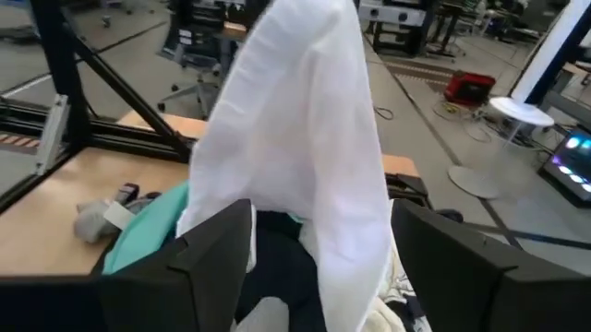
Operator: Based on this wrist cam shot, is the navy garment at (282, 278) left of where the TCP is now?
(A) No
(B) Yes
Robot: B
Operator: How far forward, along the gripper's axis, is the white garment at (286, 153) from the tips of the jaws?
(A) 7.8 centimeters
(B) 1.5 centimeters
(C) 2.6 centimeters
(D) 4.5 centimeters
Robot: D
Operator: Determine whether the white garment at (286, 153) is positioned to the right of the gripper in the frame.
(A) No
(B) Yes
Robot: A
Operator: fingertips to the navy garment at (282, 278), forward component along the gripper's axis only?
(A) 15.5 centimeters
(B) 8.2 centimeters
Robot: A
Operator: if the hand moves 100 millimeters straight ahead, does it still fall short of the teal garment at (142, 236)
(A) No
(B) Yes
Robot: B
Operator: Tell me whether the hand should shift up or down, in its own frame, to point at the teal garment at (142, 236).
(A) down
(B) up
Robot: A
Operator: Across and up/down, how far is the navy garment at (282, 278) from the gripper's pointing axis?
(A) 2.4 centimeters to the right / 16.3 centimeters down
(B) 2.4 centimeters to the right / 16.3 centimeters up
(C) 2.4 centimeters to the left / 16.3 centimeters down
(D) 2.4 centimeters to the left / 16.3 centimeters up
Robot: C
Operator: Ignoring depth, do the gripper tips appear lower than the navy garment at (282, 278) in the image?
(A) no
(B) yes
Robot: A
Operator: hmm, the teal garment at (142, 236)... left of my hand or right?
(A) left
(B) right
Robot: A
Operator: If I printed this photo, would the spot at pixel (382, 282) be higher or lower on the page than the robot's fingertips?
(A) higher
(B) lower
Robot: B
